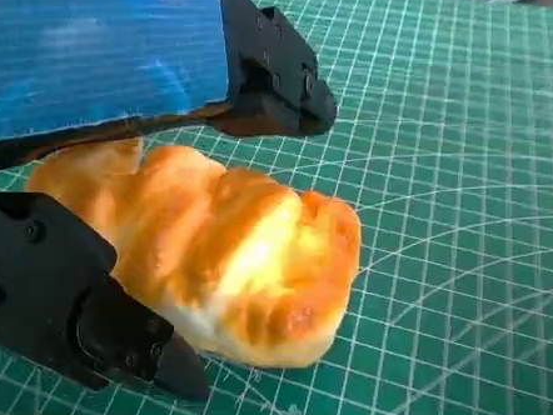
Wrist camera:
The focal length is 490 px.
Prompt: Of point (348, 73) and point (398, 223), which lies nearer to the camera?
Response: Point (398, 223).

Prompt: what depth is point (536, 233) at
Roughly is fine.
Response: Around 0.19 meters.

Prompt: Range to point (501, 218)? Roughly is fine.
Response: Around 0.20 meters.

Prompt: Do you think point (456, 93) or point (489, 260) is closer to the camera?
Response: Point (489, 260).

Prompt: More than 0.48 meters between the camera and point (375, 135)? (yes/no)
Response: No.

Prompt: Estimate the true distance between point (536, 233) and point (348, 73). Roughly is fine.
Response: Around 0.12 meters.

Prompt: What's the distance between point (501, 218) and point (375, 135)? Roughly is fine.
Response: Around 0.06 meters.

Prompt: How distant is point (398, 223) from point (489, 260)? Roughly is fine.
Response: Around 0.03 meters.

